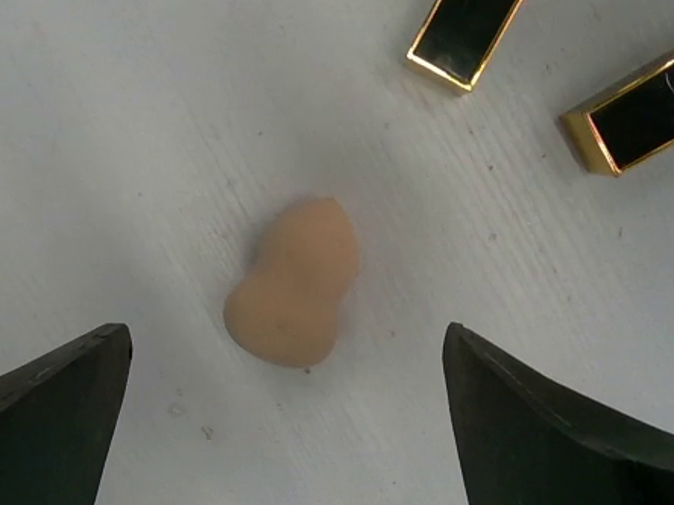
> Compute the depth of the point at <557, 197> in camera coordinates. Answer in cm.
20.6 cm
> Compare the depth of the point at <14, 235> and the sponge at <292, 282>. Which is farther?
The point at <14, 235>
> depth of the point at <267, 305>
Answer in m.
0.186 m
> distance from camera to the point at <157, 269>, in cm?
22.0 cm
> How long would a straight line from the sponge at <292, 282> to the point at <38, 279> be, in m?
0.109 m
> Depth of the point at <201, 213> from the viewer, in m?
0.215 m
